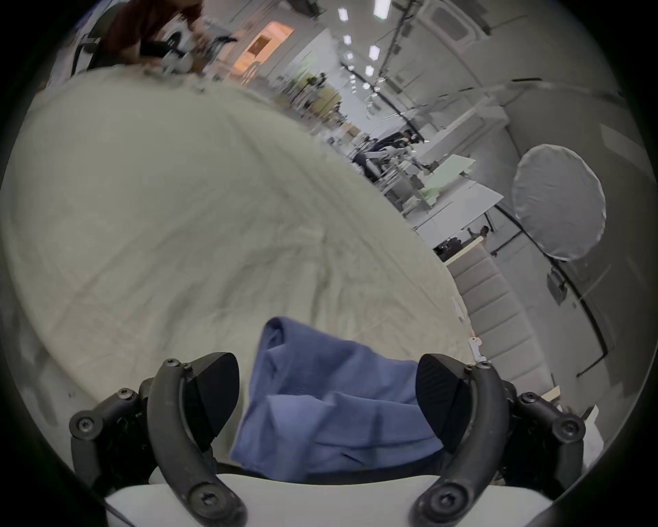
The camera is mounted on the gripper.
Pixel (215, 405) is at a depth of 6.2 centimeters.
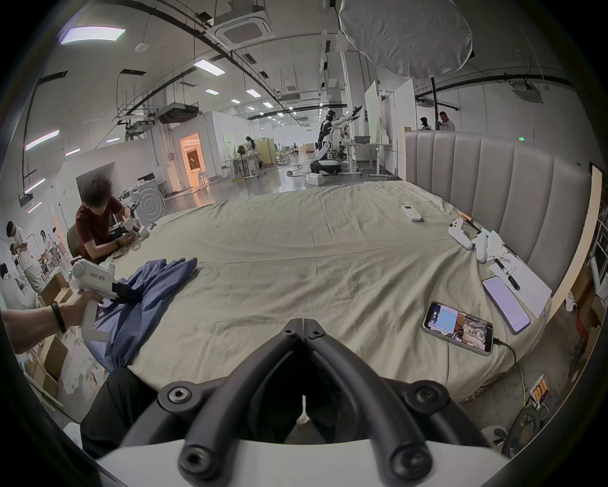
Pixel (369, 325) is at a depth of 27.7 centimeters.
